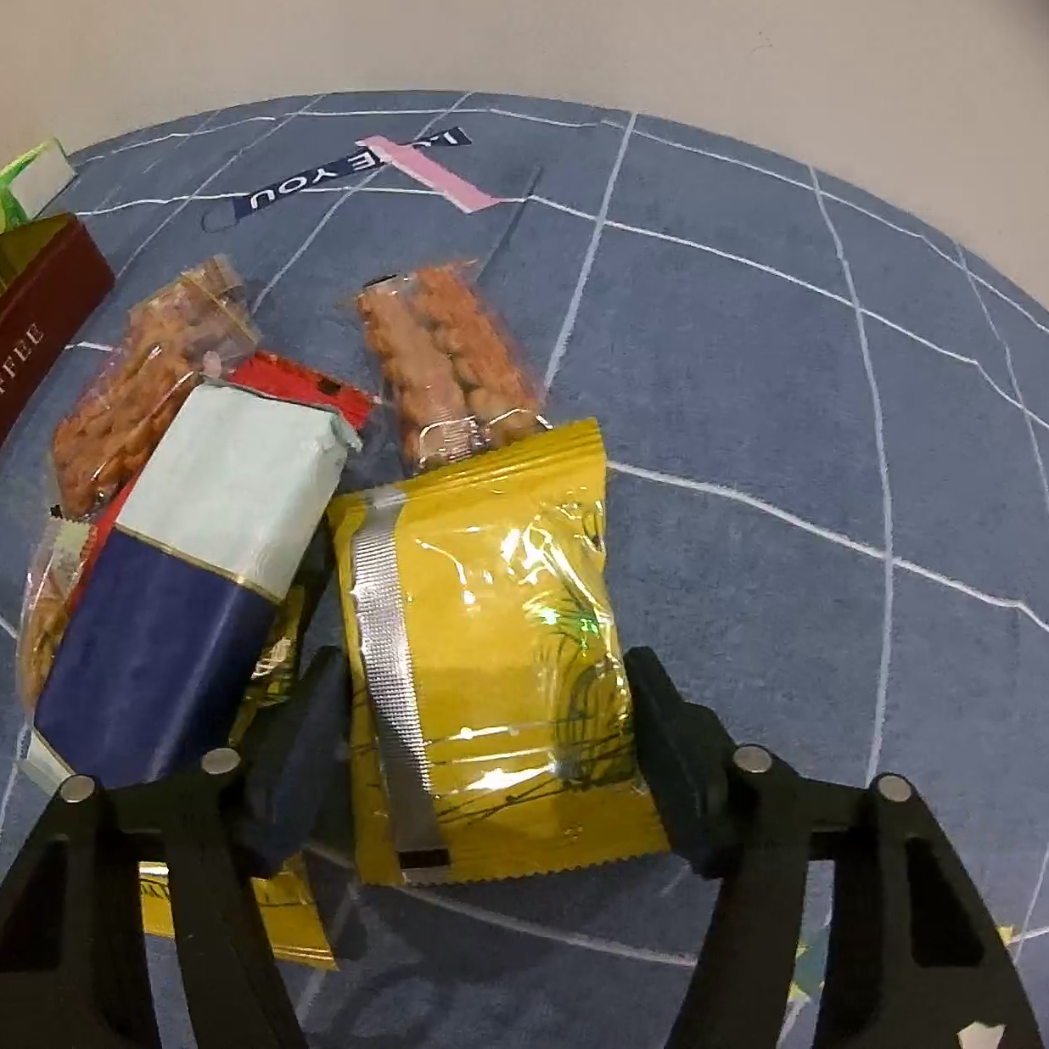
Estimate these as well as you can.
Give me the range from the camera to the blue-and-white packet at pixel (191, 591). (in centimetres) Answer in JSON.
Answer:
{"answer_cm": 9.8}
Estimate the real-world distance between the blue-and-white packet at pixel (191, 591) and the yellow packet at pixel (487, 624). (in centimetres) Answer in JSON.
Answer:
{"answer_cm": 6.3}
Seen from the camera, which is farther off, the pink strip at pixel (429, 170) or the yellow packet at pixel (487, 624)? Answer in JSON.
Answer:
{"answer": "pink strip"}
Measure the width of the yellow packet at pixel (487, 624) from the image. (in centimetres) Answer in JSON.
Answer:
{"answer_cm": 5.7}
